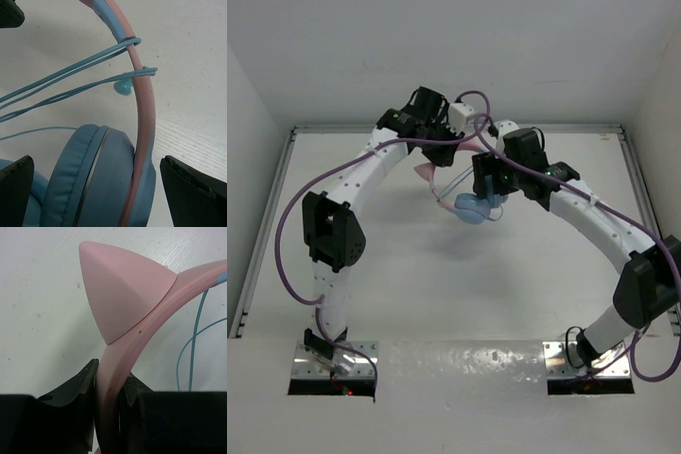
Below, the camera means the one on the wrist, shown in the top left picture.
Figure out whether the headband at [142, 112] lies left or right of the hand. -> Right
